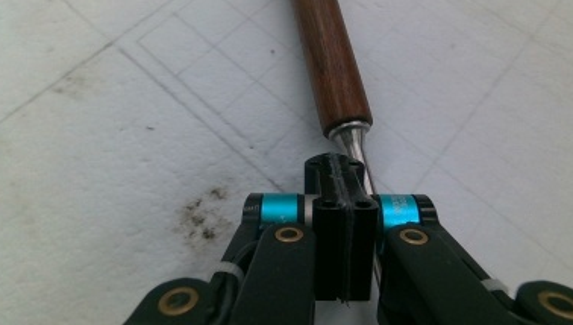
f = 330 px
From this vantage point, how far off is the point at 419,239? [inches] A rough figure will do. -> 3 in
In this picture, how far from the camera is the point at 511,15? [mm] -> 142 mm
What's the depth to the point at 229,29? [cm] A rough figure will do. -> 14 cm
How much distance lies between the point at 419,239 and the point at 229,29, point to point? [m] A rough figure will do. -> 0.11 m
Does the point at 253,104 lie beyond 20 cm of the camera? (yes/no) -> no
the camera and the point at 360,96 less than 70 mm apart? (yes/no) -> no
